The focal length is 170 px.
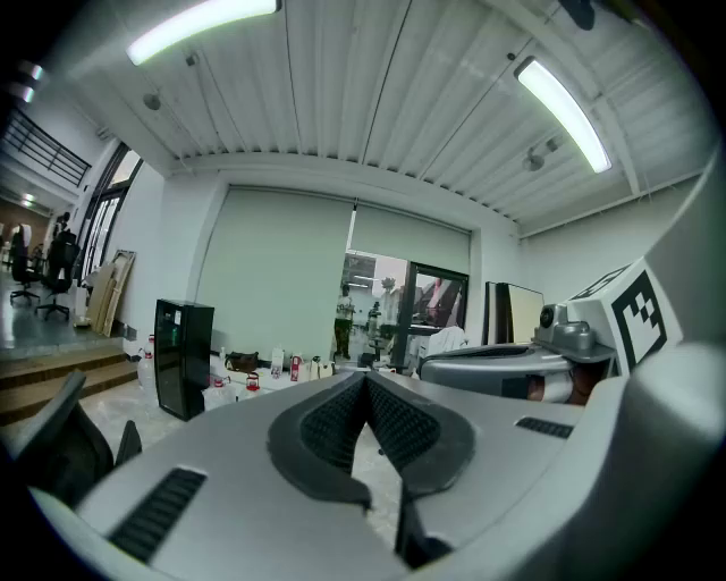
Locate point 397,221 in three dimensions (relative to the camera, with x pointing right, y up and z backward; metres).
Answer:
(0.479, 0.954, -2.338)

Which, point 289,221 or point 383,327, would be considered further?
point 383,327

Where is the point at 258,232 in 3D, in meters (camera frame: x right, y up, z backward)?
(-1.329, 0.708, -1.898)

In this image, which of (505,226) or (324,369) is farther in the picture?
(505,226)

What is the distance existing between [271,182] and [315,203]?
2.282ft

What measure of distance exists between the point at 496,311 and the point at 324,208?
2.937 meters

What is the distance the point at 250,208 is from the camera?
6.237 ft

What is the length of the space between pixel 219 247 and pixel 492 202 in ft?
13.243

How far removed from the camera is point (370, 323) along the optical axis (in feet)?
7.439

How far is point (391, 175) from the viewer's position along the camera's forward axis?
2.040m

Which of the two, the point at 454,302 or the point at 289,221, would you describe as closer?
the point at 289,221

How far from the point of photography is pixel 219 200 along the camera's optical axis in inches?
68.67

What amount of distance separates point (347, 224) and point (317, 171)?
0.760 m

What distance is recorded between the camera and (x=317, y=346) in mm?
1929

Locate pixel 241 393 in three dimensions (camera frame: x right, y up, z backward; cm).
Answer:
(-104.0, -88.9, -113.5)

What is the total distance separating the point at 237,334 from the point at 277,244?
118.2cm

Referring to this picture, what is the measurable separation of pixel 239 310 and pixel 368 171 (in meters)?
2.338

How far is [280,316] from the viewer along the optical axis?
1.869m

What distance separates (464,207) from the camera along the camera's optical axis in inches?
89.76

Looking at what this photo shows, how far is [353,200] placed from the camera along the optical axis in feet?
7.222

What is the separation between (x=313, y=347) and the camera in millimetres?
1920
